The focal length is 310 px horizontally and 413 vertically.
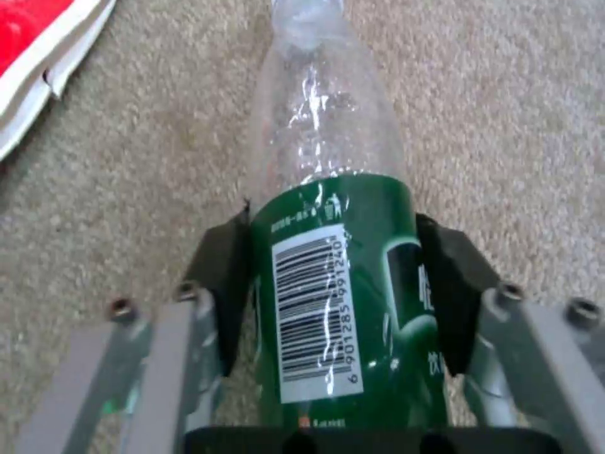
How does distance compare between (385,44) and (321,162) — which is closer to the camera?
(321,162)

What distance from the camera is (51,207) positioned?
126 mm

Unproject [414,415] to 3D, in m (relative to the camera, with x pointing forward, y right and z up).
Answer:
(0.082, 0.030, -0.038)

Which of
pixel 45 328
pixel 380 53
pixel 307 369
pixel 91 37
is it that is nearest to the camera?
pixel 307 369

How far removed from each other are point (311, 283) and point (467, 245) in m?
0.05

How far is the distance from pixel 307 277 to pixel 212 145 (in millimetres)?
79

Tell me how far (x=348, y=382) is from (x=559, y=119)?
0.20 m

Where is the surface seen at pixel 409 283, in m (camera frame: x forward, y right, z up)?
(0.094, 0.032, -0.013)

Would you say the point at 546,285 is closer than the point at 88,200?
No

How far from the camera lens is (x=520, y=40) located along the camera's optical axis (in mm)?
195

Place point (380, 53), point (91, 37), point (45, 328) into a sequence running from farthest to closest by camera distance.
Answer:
point (380, 53)
point (91, 37)
point (45, 328)

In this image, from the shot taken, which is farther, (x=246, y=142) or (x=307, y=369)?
(x=246, y=142)

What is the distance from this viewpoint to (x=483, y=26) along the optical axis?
19.1 cm

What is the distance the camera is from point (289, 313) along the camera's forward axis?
0.09m

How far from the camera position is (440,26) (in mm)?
185

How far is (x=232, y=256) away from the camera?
0.317 ft

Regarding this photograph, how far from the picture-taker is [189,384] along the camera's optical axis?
6.6 cm

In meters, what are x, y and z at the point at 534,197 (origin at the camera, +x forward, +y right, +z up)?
(0.173, 0.131, 0.013)

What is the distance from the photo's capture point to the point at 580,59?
0.660 ft

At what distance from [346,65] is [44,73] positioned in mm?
129

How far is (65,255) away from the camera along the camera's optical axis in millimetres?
124

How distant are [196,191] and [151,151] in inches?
0.96

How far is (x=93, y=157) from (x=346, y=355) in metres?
0.12
